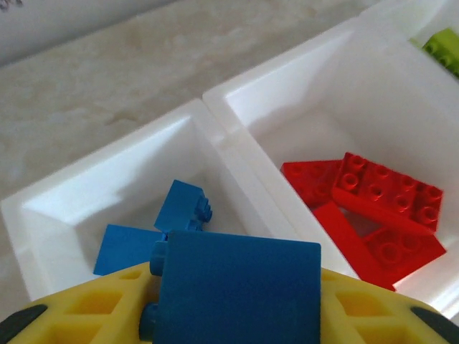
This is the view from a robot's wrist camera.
Could you tell me the width of the red lego near (x=368, y=189)?
3.4 cm.
Find the depth of the blue lego near (x=233, y=289).
6.7 cm.
